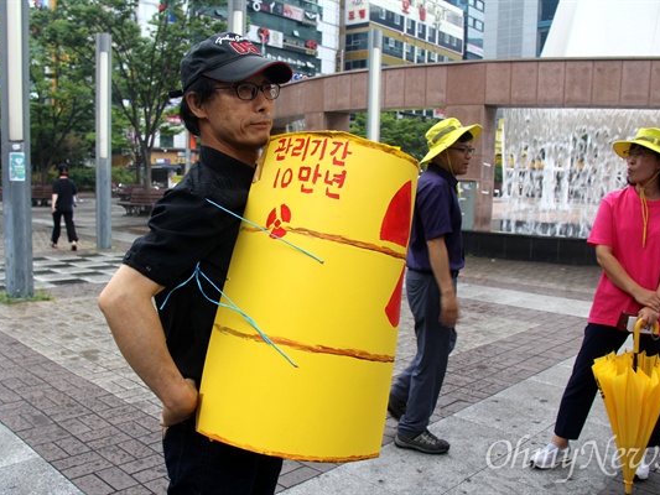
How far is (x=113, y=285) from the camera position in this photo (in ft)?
4.80

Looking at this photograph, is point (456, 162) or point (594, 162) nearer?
point (456, 162)

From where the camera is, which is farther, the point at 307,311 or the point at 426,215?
the point at 426,215

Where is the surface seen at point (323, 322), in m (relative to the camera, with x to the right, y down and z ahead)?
(-0.01, 0.17, 1.48)

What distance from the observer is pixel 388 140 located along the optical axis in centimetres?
4103

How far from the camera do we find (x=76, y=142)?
1554 inches

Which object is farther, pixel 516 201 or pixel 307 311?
pixel 516 201

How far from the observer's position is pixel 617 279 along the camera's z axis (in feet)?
11.0

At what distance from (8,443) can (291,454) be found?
115 inches

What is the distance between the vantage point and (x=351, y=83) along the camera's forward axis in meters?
15.0

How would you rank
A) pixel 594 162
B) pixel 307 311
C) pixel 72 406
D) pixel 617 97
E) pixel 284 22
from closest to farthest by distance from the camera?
pixel 307 311
pixel 72 406
pixel 617 97
pixel 594 162
pixel 284 22

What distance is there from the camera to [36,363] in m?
5.35

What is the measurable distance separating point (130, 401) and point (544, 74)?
34.6ft

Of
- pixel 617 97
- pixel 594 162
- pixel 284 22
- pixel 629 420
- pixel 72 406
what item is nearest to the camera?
pixel 629 420

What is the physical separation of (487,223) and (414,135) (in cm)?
3072

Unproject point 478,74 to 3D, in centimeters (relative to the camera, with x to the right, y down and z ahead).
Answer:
(290, -337, 1301)

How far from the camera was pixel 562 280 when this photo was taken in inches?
424

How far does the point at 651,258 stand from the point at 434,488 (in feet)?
5.18

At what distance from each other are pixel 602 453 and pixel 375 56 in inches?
348

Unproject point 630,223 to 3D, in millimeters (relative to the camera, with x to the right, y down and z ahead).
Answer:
(1520, -122, 3376)

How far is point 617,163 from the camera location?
1420cm

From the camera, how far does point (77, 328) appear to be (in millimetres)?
6604

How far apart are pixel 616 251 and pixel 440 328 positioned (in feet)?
3.23
